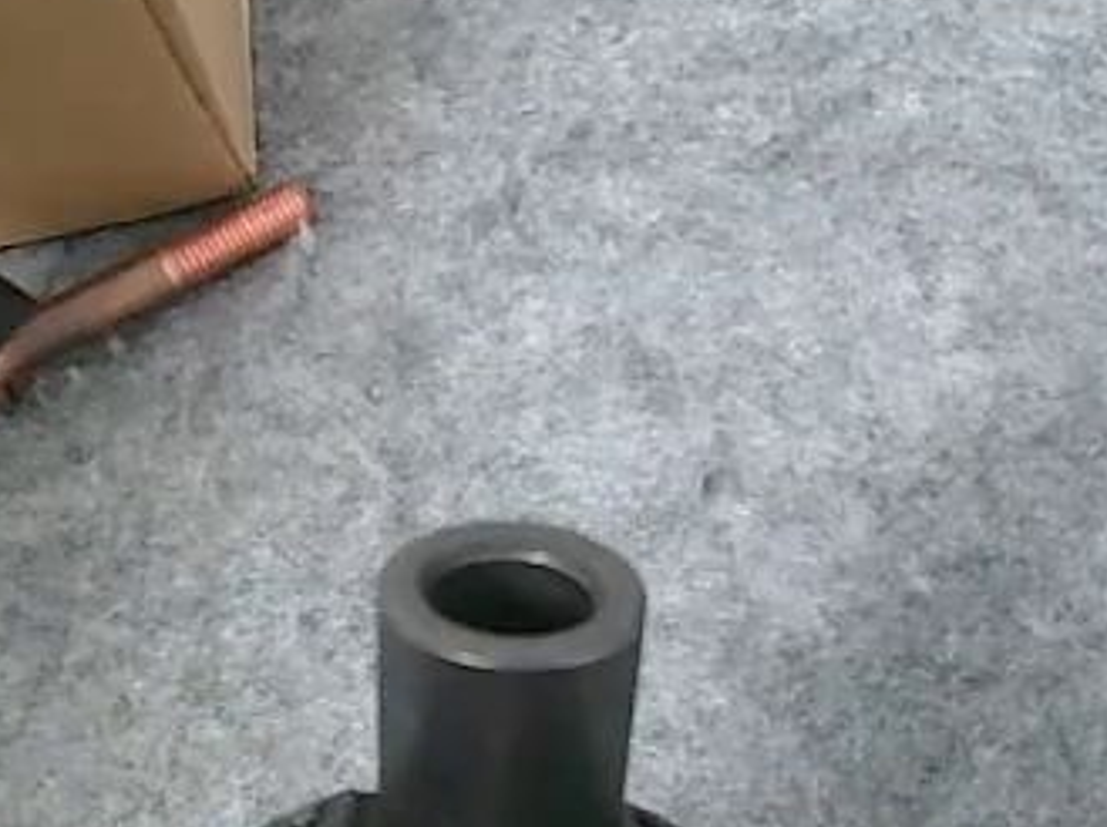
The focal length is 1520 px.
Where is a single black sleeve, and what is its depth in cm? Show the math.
Pixel: (506, 747)
Edges: (379, 776), (624, 780)
Span in pixels = √((624 − 379)² + (780 − 776)²) = 245 px
True span ≈ 1.9 cm
Depth = focal length × true span ÷ span in pixels = 1520 × 1.9 ÷ 245 = 11.8 cm
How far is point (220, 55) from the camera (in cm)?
27.3
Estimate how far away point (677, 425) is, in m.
0.258
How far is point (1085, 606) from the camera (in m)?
0.233
